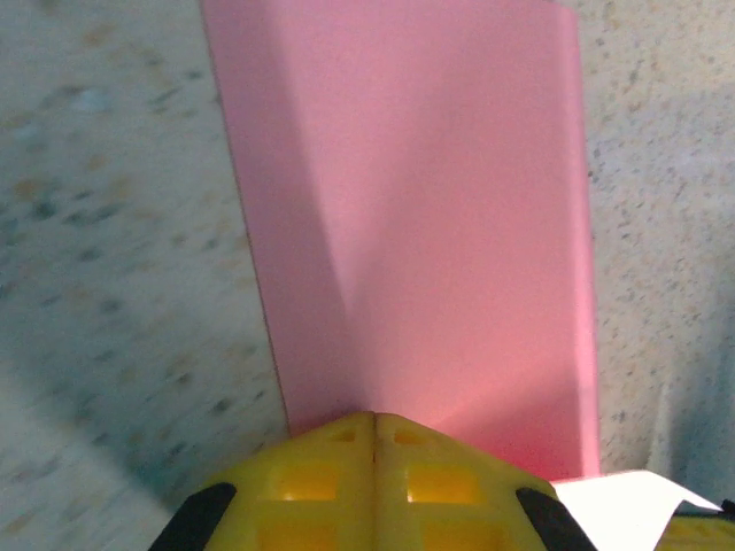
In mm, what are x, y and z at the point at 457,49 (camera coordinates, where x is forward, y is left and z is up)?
(98, -20, 50)

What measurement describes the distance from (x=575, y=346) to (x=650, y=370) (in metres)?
0.06

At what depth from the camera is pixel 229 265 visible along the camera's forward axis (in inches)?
2.93

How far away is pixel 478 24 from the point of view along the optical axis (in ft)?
0.33

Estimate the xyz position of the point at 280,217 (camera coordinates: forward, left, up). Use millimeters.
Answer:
(78, 15, 10)

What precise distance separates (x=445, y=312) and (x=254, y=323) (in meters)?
0.04

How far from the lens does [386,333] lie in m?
0.09

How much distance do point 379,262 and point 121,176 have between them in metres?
0.05

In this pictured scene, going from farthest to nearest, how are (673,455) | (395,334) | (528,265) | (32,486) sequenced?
(673,455)
(528,265)
(395,334)
(32,486)

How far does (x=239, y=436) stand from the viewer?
3.10 inches

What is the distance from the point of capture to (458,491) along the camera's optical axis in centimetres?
7.1

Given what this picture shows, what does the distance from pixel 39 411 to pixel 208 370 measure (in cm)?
2.3

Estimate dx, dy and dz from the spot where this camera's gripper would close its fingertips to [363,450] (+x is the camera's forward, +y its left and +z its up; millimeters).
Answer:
(-19, 2, 5)

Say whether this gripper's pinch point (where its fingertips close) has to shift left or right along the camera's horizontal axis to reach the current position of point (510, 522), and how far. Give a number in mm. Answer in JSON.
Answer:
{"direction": "right", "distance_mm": 17}

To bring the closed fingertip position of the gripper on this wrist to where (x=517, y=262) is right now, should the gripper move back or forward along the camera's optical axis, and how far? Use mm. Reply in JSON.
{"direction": "forward", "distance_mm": 24}

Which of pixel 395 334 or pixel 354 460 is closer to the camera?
pixel 354 460

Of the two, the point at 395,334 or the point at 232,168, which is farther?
the point at 395,334

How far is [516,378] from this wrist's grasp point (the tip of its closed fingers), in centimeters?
4.9

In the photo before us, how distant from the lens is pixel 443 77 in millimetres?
97

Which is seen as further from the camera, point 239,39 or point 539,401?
point 539,401

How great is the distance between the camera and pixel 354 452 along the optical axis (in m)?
0.07

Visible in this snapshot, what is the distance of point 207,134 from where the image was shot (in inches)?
2.76

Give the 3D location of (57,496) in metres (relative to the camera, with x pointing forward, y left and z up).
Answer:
(0.064, 0.045, -0.032)

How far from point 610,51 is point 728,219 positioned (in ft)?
0.41

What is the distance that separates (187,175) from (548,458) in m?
0.13

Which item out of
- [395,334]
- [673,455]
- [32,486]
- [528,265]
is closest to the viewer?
[32,486]

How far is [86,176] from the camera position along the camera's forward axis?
62mm
